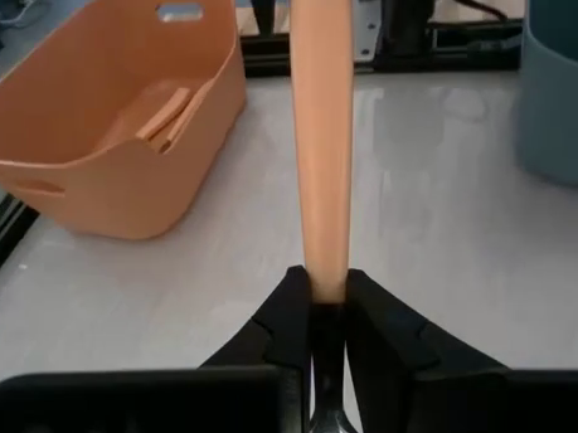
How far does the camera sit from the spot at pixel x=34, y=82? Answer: About 40.2 cm.
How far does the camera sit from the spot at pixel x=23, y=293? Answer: About 37.8 cm.
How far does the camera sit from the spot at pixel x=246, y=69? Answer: About 50.7 cm.
